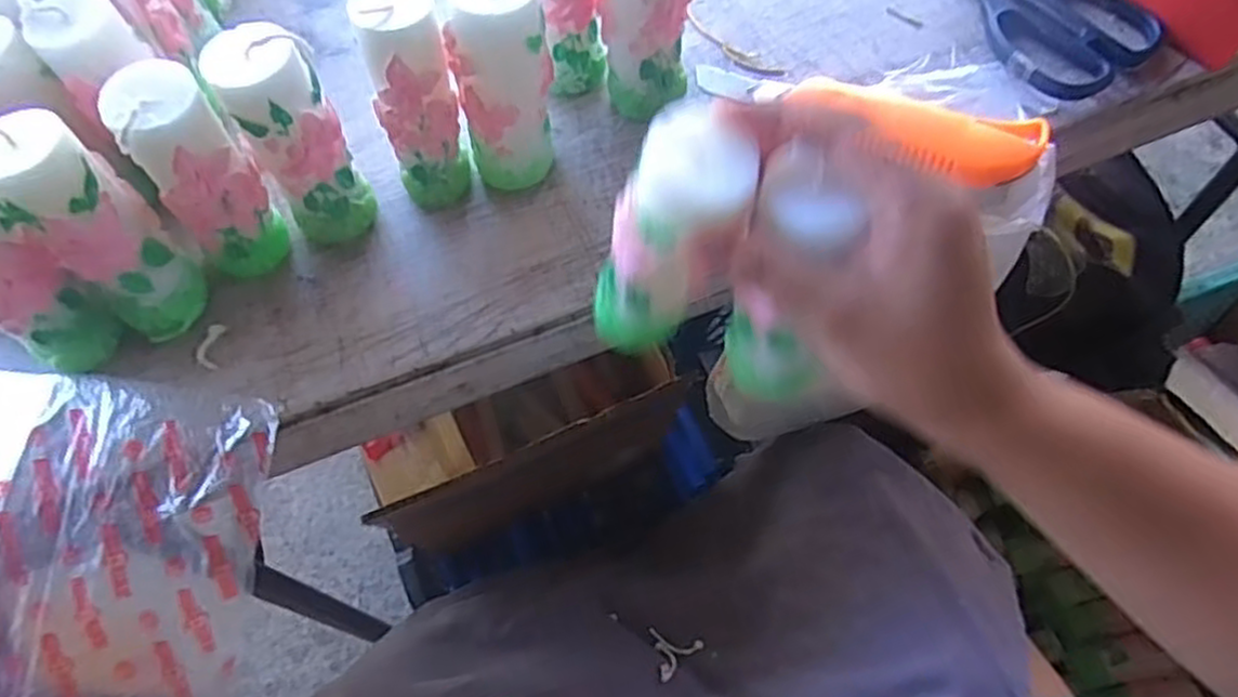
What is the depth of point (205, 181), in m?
0.335
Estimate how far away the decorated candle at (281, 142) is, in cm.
36.3
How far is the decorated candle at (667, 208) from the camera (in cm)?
28.9
